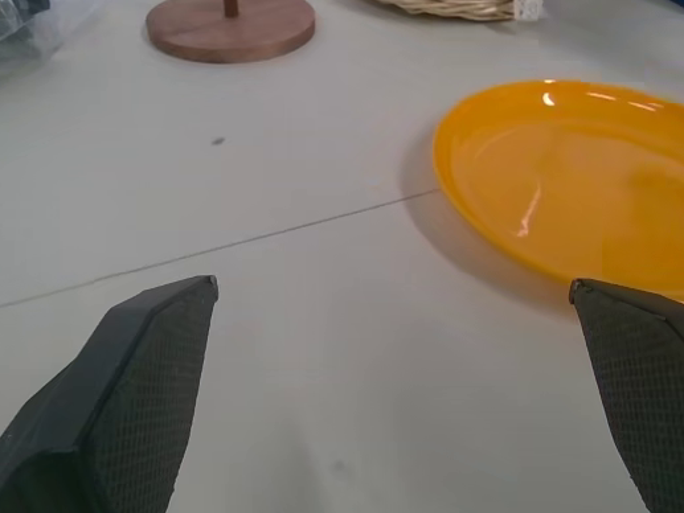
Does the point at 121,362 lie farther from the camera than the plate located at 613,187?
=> No.
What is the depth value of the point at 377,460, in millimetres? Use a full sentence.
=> Seen from the camera, the point at 377,460 lies at a depth of 172 millimetres.
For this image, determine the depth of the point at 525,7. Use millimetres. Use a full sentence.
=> Along the camera's viewing axis, the point at 525,7 is 421 millimetres out.
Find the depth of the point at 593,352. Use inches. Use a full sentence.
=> The point at 593,352 has a depth from the camera of 3.7 inches.
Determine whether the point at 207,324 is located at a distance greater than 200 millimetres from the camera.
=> No.
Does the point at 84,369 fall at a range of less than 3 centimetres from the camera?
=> No.
